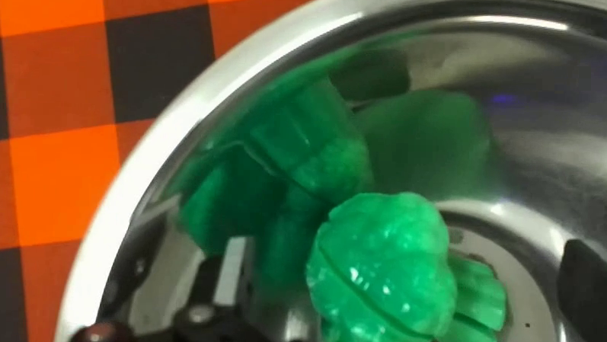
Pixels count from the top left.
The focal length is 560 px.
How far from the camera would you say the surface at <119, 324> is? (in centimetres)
about 10.8 centimetres
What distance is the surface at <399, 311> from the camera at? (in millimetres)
about 148 millimetres
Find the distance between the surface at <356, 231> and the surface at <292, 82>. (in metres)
about 0.047 metres
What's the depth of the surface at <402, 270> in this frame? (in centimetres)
about 15.1 centimetres
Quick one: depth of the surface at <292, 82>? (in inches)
about 5.6 inches
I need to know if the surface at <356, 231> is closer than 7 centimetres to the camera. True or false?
false
